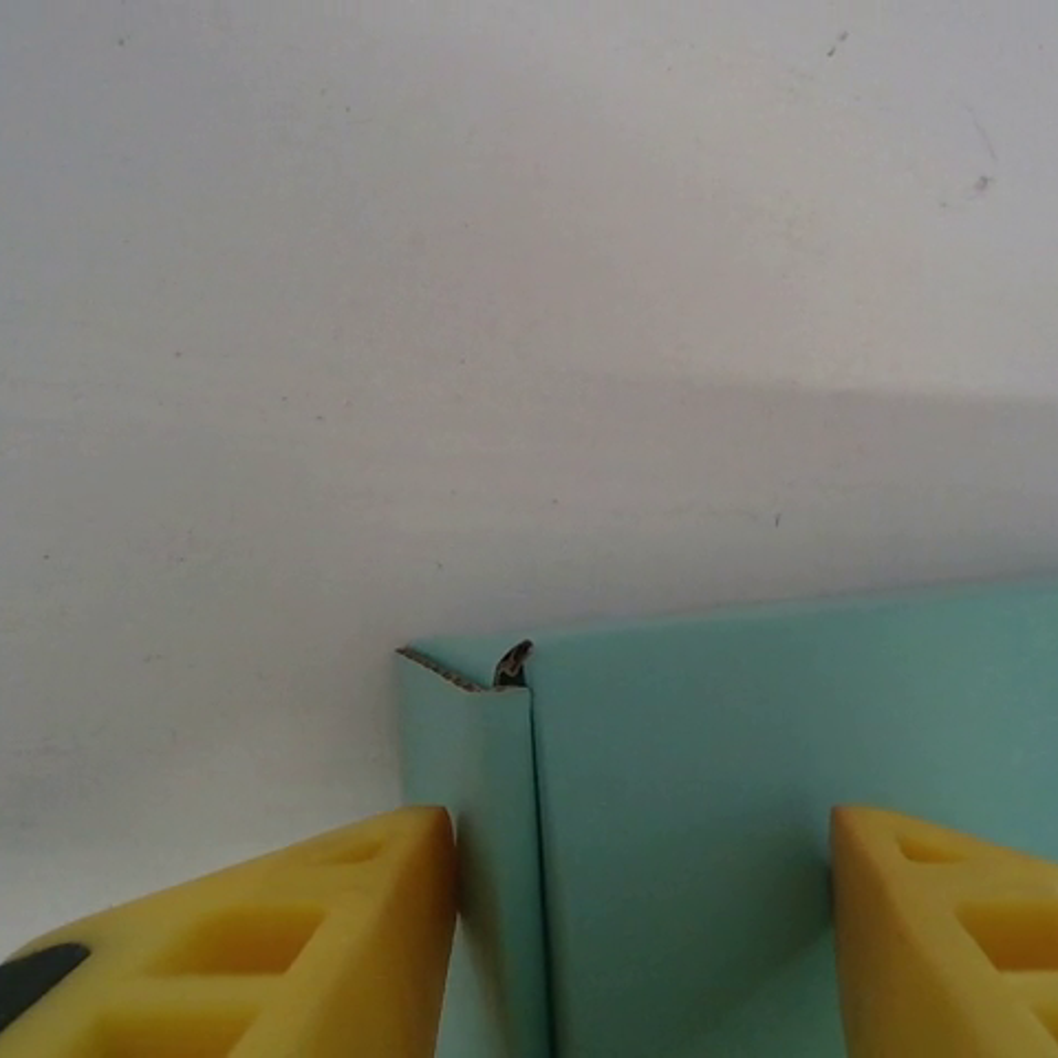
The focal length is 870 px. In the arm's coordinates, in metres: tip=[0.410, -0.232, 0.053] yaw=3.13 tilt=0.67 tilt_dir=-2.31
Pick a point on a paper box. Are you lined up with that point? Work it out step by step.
Paper box: at (929, 752)
Going straight down, the gripper lands at: (651, 849)
Gap right in the picture ≈ 0.030 m
Gap up in the picture ≈ 0.009 m
Picture right, in the arm's axes = (cos(yaw), sin(yaw)) = (cos(3.13), sin(3.13)) = (-1.000, 0.012)
Picture up, in the arm's axes = (-sin(yaw), cos(yaw)) = (-0.012, -1.000)
Move = gap right × picture right + gap up × picture up = 0.030 × (-1.000, 0.012) + 0.009 × (-0.012, -1.000) = (-0.030, -0.009) m
New position = tip + move = (0.410, -0.232) + (-0.030, -0.009) = (0.380, -0.241) m
Distance to move = √((-0.030)² + (-0.009)²) = 0.031 m
Lined up (within 0.02 m)? 0.031 ≥ 0.02, so no
